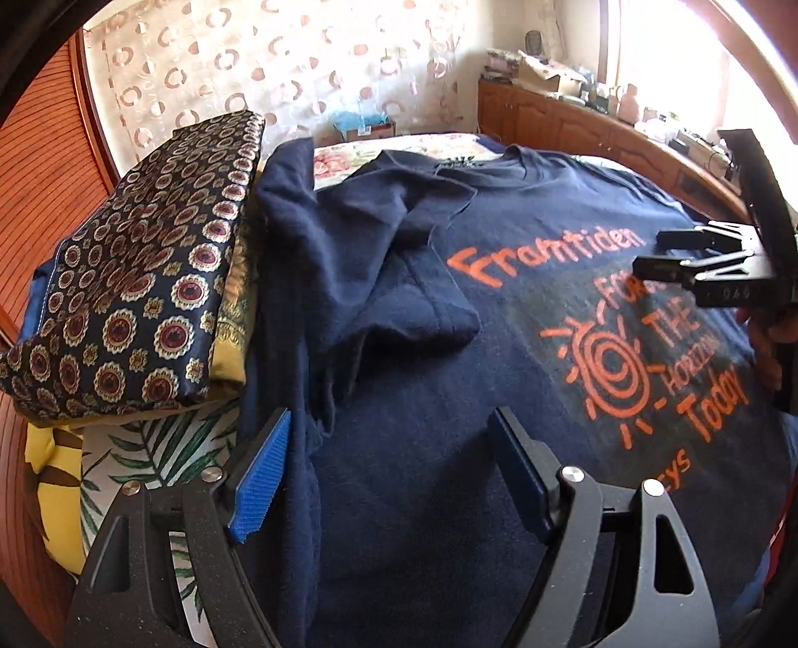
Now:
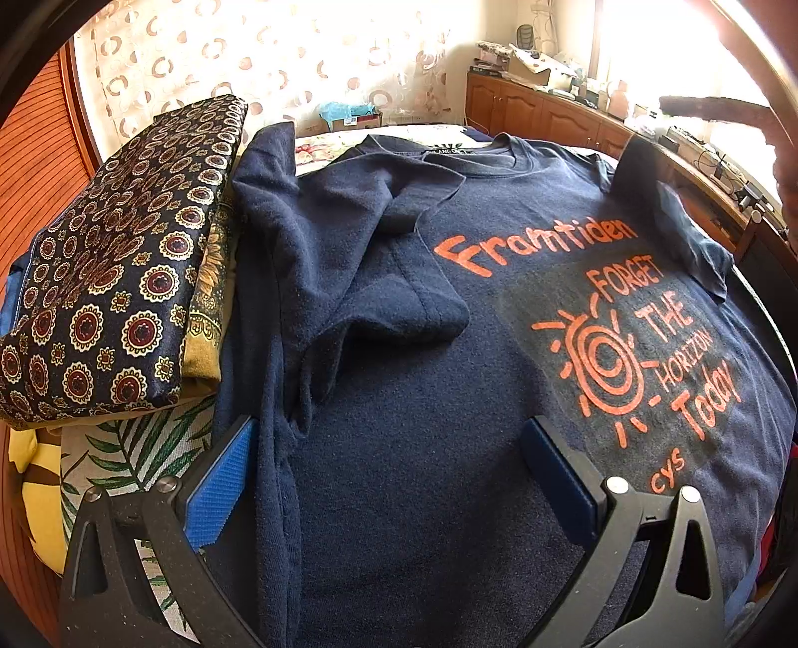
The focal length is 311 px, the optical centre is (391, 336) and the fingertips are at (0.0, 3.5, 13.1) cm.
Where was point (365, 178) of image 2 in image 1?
[381, 192]
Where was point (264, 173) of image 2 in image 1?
[287, 184]
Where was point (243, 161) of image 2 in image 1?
[267, 173]
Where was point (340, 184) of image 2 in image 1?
[357, 198]
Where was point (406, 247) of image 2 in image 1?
[420, 259]
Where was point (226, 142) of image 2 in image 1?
[247, 159]
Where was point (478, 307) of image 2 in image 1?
[488, 315]
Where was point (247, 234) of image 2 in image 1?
[270, 246]
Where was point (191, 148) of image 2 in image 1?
[213, 164]
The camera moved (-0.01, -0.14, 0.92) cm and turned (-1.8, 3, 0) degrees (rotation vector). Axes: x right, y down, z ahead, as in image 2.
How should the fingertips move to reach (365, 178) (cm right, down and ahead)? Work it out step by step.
Same point in image 1: (381, 192)
Lens distortion: small
Corrected for the turn = (381, 192) rotated by (1.8, -3, 0) degrees = (364, 179)
Shift in x = 364 − 365 = -1 px, too small to triangulate
Depth by eye ≈ 18.3 cm
Right of the camera ≈ -1.7 cm
Down from the camera ≈ -10.4 cm
Offset = (right, down, depth) − fingertips = (-1.7, -10.4, 18.3) − (0.0, 3.5, 13.1) = (-1.7, -13.9, 5.2) cm
Between the fingers? no
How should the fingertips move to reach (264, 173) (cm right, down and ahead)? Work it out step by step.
Same point in image 1: (287, 184)
Lens distortion: too large to triangulate
Depth by eye ≈ 15.5 cm
Right of the camera ≈ -7.5 cm
Down from the camera ≈ -9.8 cm
Offset = (right, down, depth) − fingertips = (-7.5, -9.8, 15.5) − (0.0, 3.5, 13.1) = (-7.5, -13.3, 2.4) cm
Between the fingers? no
